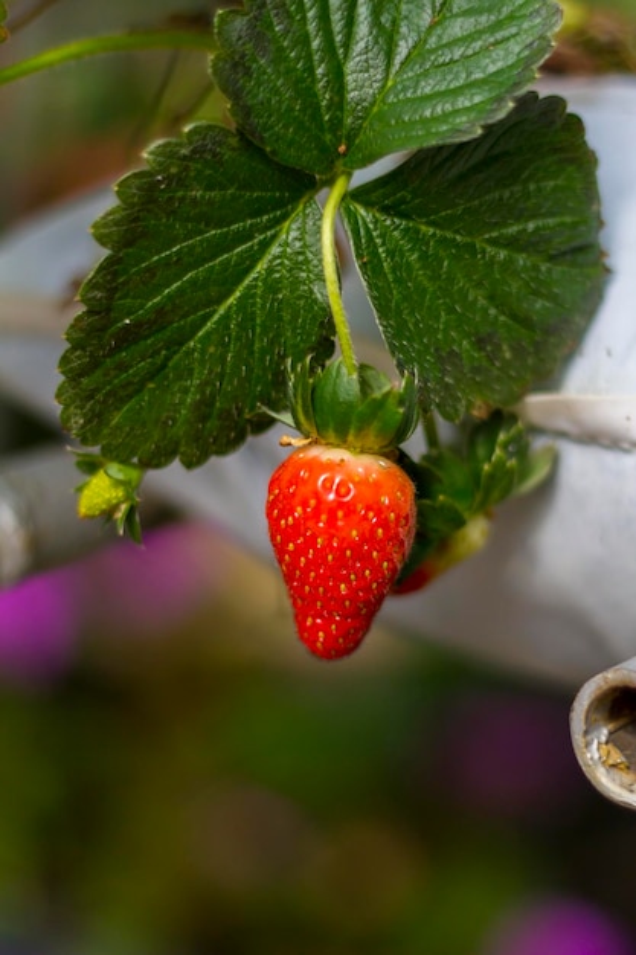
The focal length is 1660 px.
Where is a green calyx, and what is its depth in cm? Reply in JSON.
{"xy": [354, 408], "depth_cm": 30.0}
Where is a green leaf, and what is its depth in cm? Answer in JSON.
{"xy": [195, 304], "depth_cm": 32.1}
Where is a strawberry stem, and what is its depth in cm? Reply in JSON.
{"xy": [334, 270], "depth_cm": 31.0}
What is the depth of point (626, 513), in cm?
35.4
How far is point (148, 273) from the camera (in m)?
0.316
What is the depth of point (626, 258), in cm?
35.5
